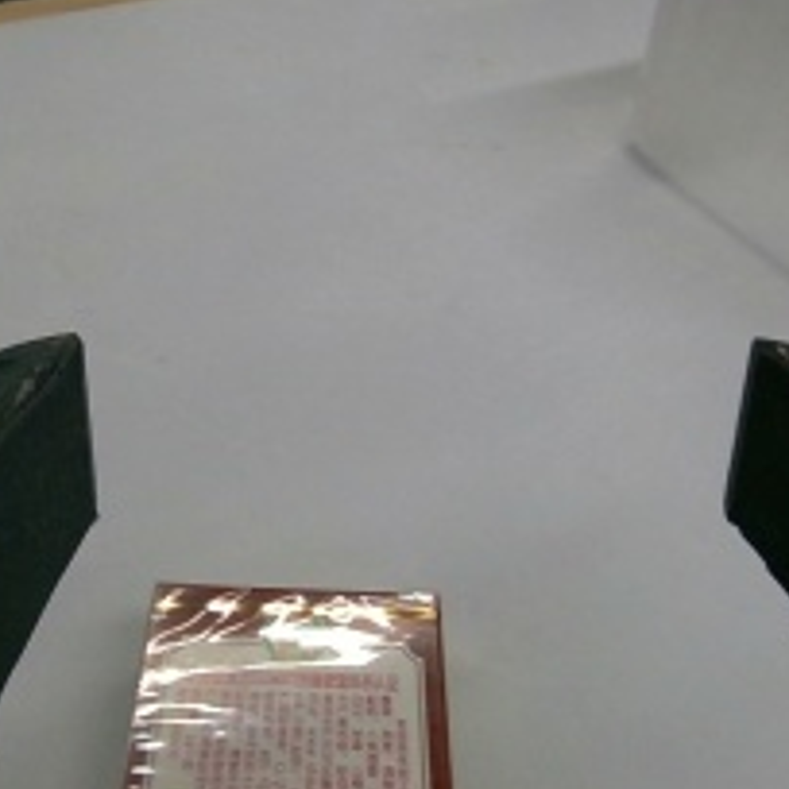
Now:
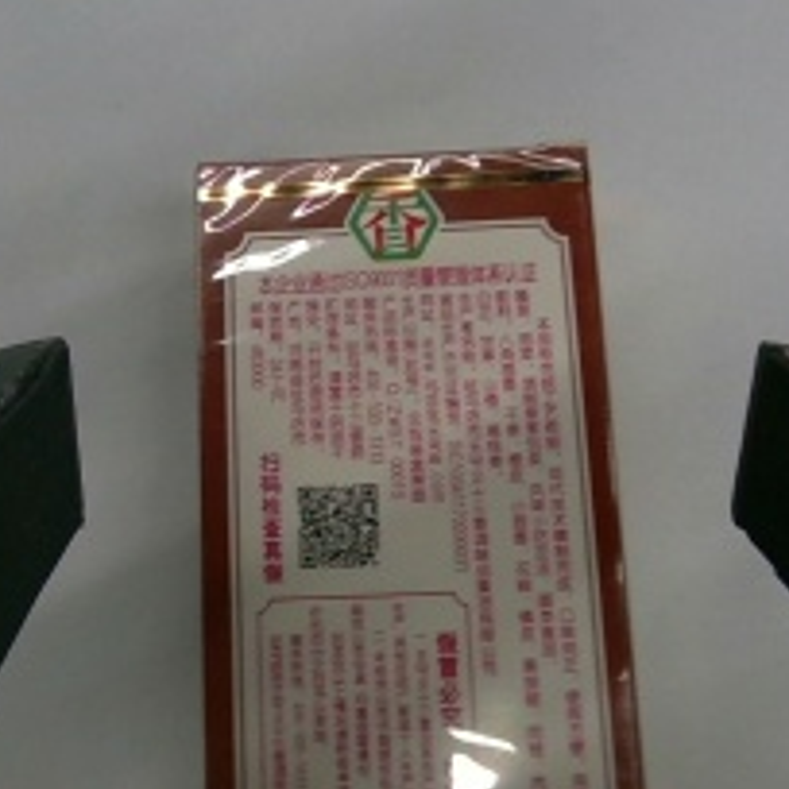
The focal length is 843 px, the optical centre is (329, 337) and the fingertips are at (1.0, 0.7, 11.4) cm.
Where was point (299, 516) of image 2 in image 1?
out of view
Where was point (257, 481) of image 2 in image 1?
out of view
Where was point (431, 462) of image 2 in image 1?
out of view
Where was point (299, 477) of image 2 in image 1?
out of view
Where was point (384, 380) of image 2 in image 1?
[274, 760]
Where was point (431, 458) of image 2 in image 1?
out of view
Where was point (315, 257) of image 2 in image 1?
[232, 657]
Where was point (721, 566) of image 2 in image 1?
out of view
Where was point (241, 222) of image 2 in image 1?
[180, 625]
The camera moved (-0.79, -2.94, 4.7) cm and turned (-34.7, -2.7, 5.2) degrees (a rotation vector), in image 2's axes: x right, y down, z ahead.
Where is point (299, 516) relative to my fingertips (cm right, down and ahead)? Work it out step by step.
In image 1: out of view, so can't triangulate
Depth ≈ 11.9 cm
Right of the camera = (x − centre x) × depth ÷ focal length = (299 − 329) × 11.9 ÷ 843 = -0.4 cm
Down from the camera = (y − centre y) × depth ÷ focal length = (516 − 337) × 11.9 ÷ 843 = 2.5 cm
From the fingertips = (right, down, depth) − fingertips = (-0.4, 2.5, 11.9) − (1.0, 0.7, 11.4) = (-1.4, 1.8, 0.5) cm
Between the fingers? no
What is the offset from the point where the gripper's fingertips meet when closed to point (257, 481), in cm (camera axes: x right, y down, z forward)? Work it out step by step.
In image 1: out of view, so can't triangulate
Depth ≈ 12.1 cm
Right of the camera = (x − centre x) × depth ÷ focal length = (257 − 329) × 12.1 ÷ 843 = -1.0 cm
Down from the camera = (y − centre y) × depth ÷ focal length = (481 − 337) × 12.1 ÷ 843 = 2.1 cm
From the fingertips = (right, down, depth) − fingertips = (-1.0, 2.1, 12.1) − (1.0, 0.7, 11.4) = (-2.0, 1.4, 0.7) cm
Between the fingers? maybe
